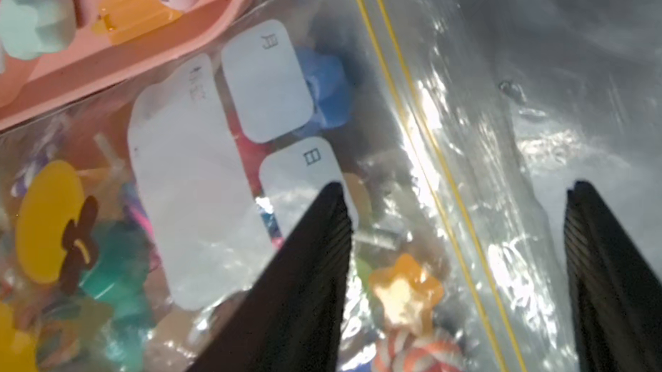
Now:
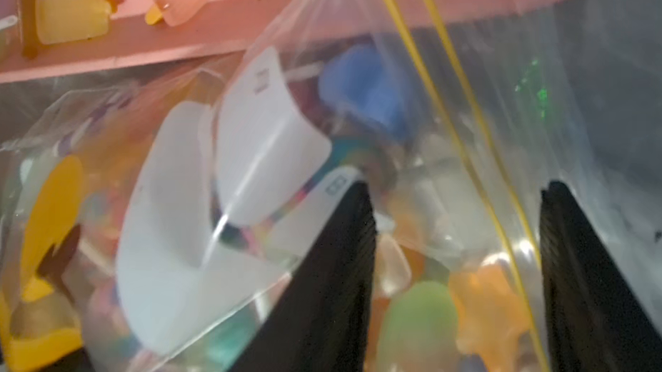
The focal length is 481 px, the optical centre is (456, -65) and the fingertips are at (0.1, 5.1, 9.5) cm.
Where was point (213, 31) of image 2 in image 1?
[29, 104]
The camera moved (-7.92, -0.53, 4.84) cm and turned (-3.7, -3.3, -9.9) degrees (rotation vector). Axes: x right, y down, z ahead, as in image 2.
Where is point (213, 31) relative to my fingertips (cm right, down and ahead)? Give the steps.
Match in image 1: (29, 104)
Lens distortion: small
Corrected for the turn = (29, 104) rotated by (3.7, 3.3, 9.9) degrees = (64, -5)
Shift in x = 64 - 213 = -149 px
Pixels from centre = 64 - 456 = -392 px
Depth = (focal length * move right - pixels from centre * move ahead) / shift = (481 * (-7.92) - (-392) * 4.84) / (-149) = (-3809.52 - (-1897.28)) / (-149) = -1912.24 / (-149) = 12.8 cm
Right of the camera ≈ -6.5 cm
Down from the camera ≈ 2.4 cm
Offset = (right, down, depth) - fingertips = (-6.5, 2.4, 12.8) - (0.1, 5.1, 9.5) = (-6.6, -2.7, 3.3) cm
Between the fingers? no
